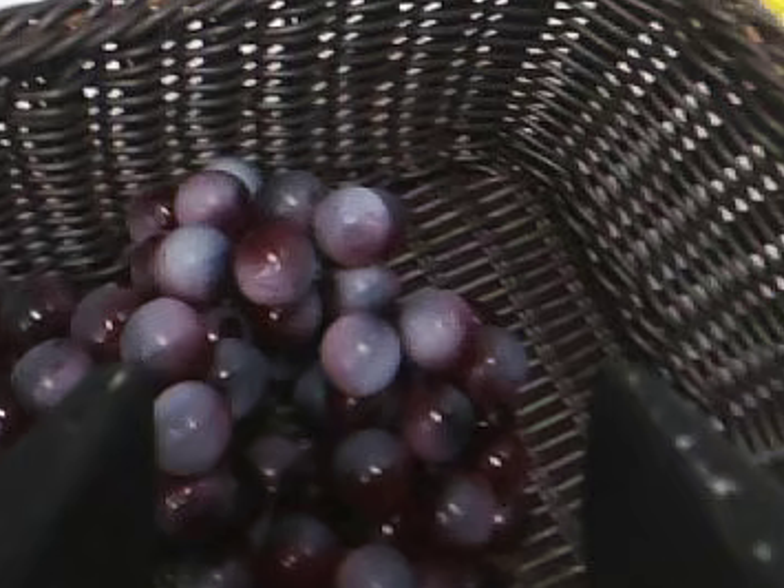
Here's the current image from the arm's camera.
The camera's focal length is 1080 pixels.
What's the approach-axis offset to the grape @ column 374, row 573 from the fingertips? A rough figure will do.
~14 centimetres.
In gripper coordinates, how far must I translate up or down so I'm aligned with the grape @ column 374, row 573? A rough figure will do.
14 centimetres down.
